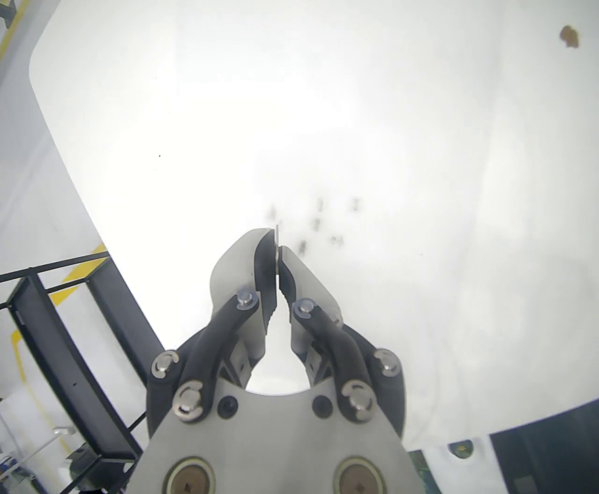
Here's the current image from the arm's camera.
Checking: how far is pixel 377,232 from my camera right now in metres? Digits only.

0.161

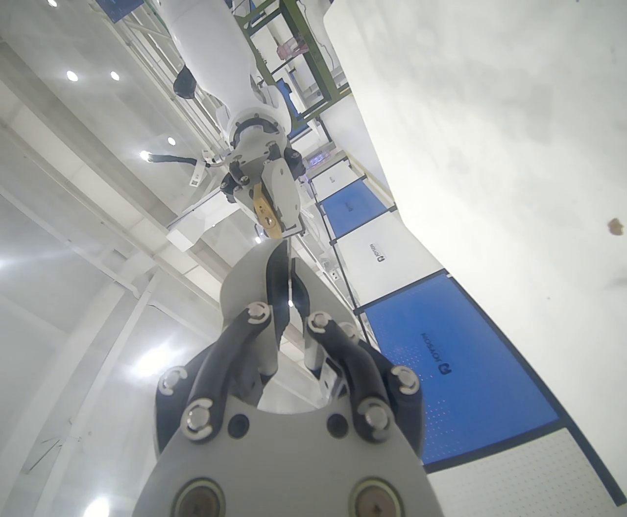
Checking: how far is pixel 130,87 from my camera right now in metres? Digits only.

3.715

